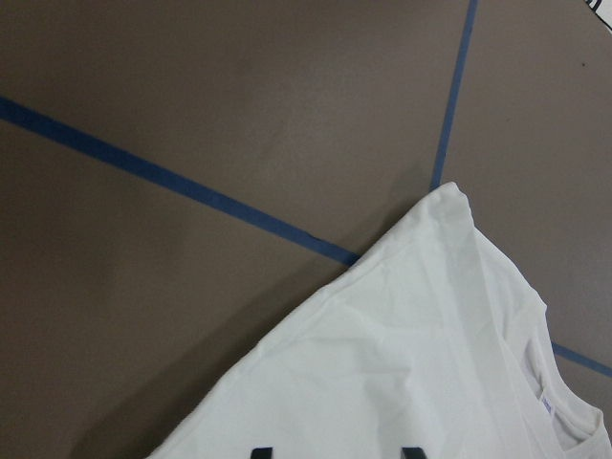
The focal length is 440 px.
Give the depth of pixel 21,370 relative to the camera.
approximately 20.5 centimeters
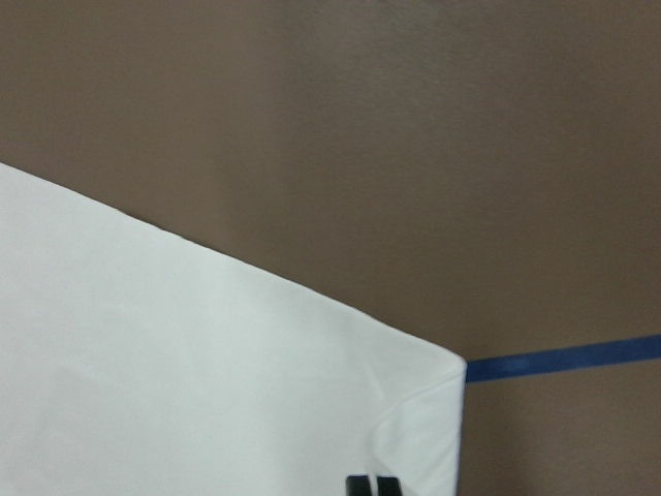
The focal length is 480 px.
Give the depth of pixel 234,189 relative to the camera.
approximately 24.0 centimeters
